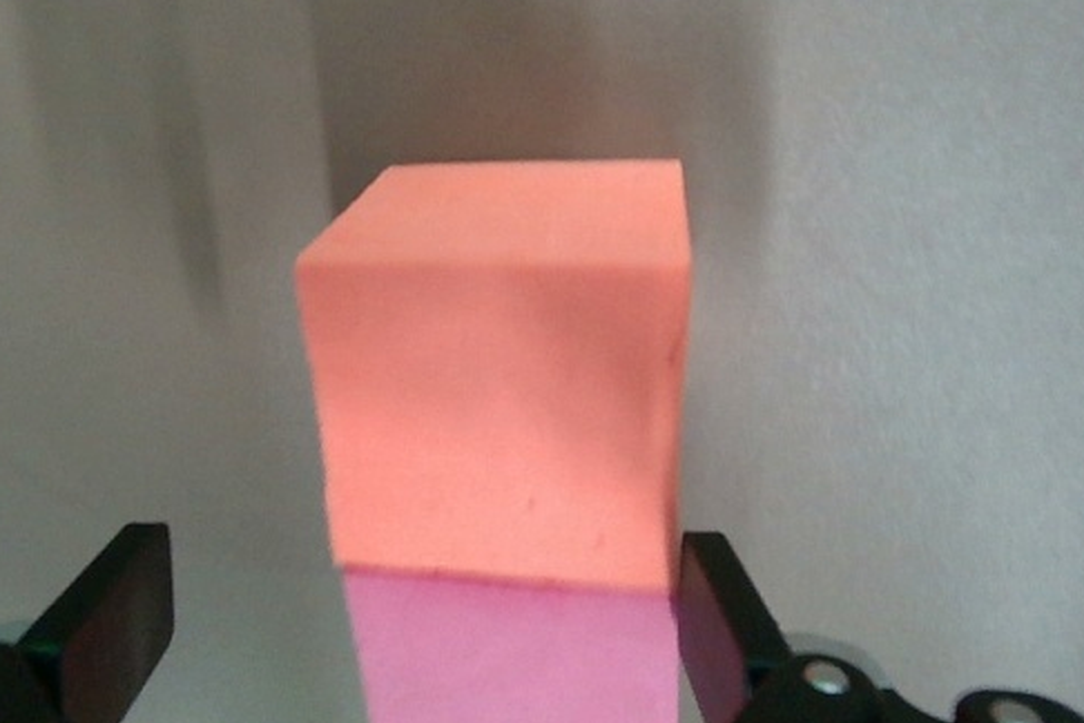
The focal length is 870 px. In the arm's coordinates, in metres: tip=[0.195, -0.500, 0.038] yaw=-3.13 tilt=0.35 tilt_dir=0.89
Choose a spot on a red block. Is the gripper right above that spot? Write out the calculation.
Red block: at (507, 688)
Spot straight below the gripper: (427, 575)
Offset right in the image ≈ 0.018 m
Offset up in the image ≈ -0.010 m
Image right, in the arm's axes = (cos(yaw), sin(yaw)) = (cos(-3.13), sin(-3.13)) = (-1.000, -0.012)
Image up, in the arm's axes = (-sin(yaw), cos(yaw)) = (0.012, -1.000)
Move = offset right · image right + offset up · image up = 0.018 · (-1.000, -0.012) + (-0.010) · (0.012, -1.000) = (-0.018, 0.010) m
Goal = tip + move = (0.195, -0.500) + (-0.018, 0.010) = (0.177, -0.490) m
Length of the move = √((-0.018)² + 0.010²) = 0.021 m
Lined up (within 0.02 m)? 0.021 ≥ 0.02, so no
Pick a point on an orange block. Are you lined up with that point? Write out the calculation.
Orange block: at (498, 373)
Spot straight below the gripper: (427, 575)
Offset right in the image ≈ 0.018 m
Offset up in the image ≈ 0.053 m
Image right, in the arm's axes = (cos(yaw), sin(yaw)) = (cos(-3.13), sin(-3.13)) = (-1.000, -0.012)
Image up, in the arm's axes = (-sin(yaw), cos(yaw)) = (0.012, -1.000)
Move = offset right · image right + offset up · image up = 0.018 · (-1.000, -0.012) + 0.053 · (0.012, -1.000) = (-0.017, -0.053) m
Goal = tip + move = (0.195, -0.500) + (-0.017, -0.053) = (0.178, -0.553) m
Length of the move = √((-0.017)² + (-0.053)²) = 0.056 m
Lined up (within 0.02 m)? 0.056 ≥ 0.02, so no
